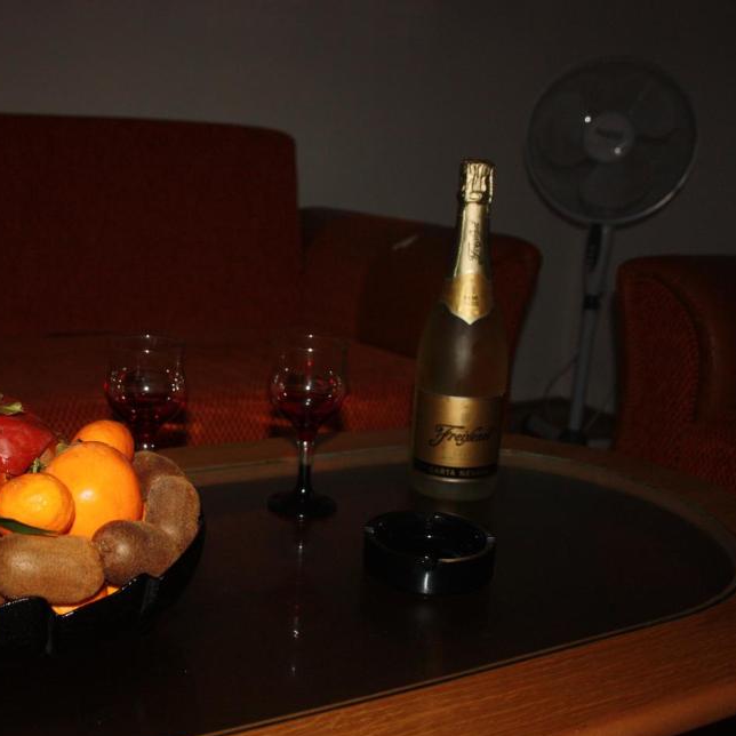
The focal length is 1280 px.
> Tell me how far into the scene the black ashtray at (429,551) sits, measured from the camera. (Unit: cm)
About 101.7 cm.
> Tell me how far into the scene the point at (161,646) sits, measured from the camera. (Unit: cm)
About 91.5 cm.
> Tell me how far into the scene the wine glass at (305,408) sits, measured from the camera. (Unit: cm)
About 113.1 cm.
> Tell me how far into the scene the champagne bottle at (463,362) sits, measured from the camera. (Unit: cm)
About 126.8 cm.
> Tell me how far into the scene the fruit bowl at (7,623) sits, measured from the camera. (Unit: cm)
About 81.0 cm.
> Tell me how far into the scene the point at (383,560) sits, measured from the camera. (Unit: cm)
About 100.3 cm.
